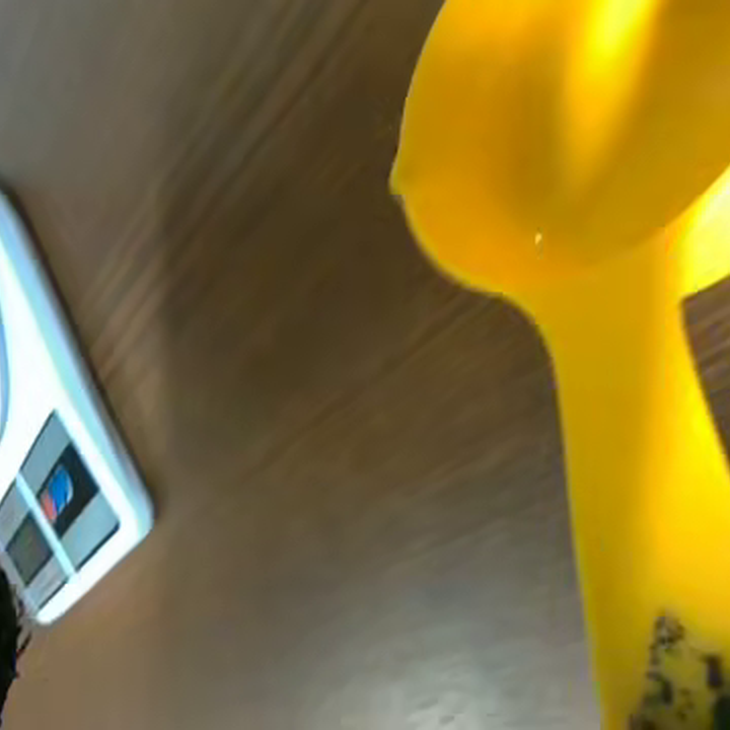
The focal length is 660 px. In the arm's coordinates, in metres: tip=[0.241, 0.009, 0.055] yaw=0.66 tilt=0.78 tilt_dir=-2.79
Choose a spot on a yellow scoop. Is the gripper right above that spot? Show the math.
Yellow scoop: pixel (631, 132)
Going straight down, the gripper lands at: (552, 476)
Error right in the picture ≈ 0.013 m
Error up in the picture ≈ 0.069 m
Picture right, in the arm's axes = (cos(yaw), sin(yaw)) = (cos(0.66), sin(0.66)) = (0.790, 0.613)
Picture up, in the arm's axes = (-sin(yaw), cos(yaw)) = (-0.613, 0.790)
Move = error right × picture right + error up × picture up = 0.013 × (0.790, 0.613) + 0.069 × (-0.613, 0.790) = (-0.032, 0.062) m
New position = tip + move = (0.241, 0.009) + (-0.032, 0.062) = (0.209, 0.071) m
Distance to move = √((-0.032)² + 0.062²) = 0.070 m
Lined up (within 0.02 m)? 0.070 ≥ 0.02, so no
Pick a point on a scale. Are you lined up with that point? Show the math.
Scale: pixel (63, 505)
Going straight down, the gripper lands at: (552, 476)
Error right in the picture ≈ -0.214 m
Error up in the picture ≈ -0.069 m
Picture right, in the arm's axes = (cos(yaw), sin(yaw)) = (cos(0.66), sin(0.66)) = (0.790, 0.613)
Picture up, in the arm's axes = (-sin(yaw), cos(yaw)) = (-0.613, 0.790)
Move = error right × picture right + error up × picture up = -0.214 × (0.790, 0.613) + (-0.069) × (-0.613, 0.790) = (-0.127, -0.186) m
New position = tip + move = (0.241, 0.009) + (-0.127, -0.186) = (0.114, -0.177) m
Distance to move = √((-0.127)² + (-0.186)²) = 0.225 m
Lined up (within 0.02 m)? 0.225 ≥ 0.02, so no
